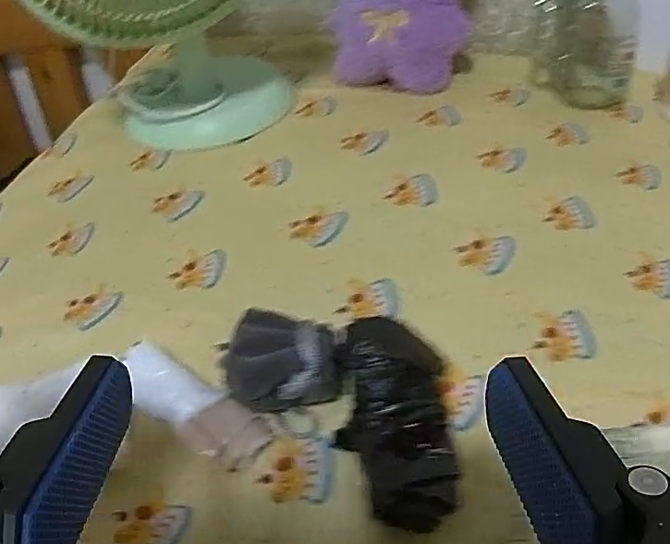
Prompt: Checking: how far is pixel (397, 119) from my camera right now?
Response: 49.4 cm.

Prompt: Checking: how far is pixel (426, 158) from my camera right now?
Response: 44.6 cm.

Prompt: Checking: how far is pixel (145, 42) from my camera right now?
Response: 40.3 cm.

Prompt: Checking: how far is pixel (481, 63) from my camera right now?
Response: 57.1 cm.

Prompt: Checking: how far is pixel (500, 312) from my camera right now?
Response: 32.6 cm.

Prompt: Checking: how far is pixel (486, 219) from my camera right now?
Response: 38.6 cm.

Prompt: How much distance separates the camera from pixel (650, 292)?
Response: 32.2 cm.

